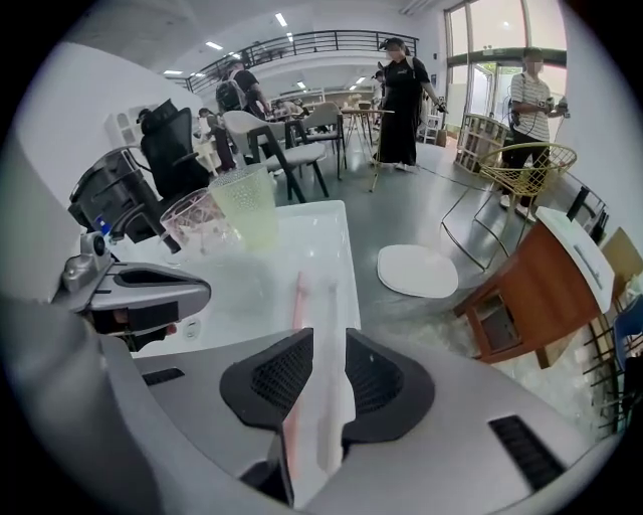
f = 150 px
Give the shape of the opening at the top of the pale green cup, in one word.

Round

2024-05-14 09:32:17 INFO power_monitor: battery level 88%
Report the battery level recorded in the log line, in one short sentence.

The battery level is 88%.

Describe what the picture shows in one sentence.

A fisheye view from a gripper shows a white table with two plastic cups and a slim pink item, in a bright room with chairs, tables and several people.

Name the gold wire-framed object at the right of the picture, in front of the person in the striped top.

A wire chair

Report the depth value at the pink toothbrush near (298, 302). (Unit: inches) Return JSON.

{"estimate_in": 5.7}

